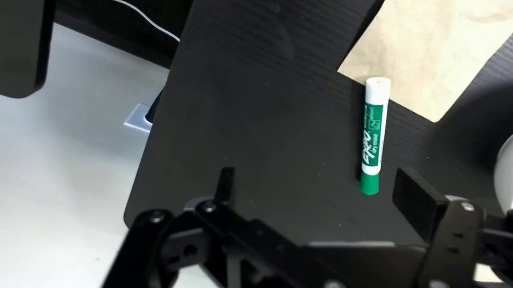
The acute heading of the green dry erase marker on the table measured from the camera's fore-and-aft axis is 4 degrees.
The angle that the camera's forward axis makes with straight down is 33 degrees.
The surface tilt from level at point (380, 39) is 5 degrees.
